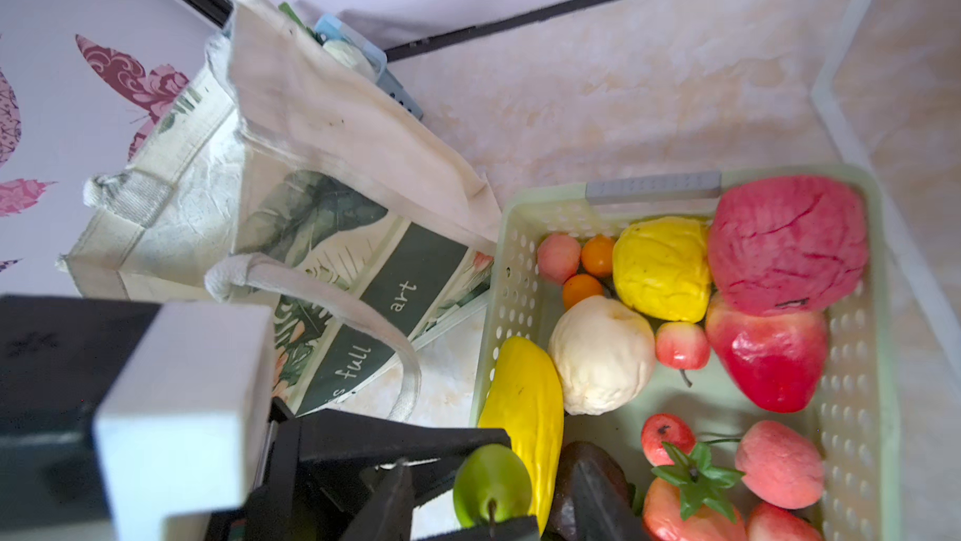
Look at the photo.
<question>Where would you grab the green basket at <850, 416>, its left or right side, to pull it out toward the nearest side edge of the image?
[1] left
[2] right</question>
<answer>2</answer>
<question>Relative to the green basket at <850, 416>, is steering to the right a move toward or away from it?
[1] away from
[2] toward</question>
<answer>2</answer>
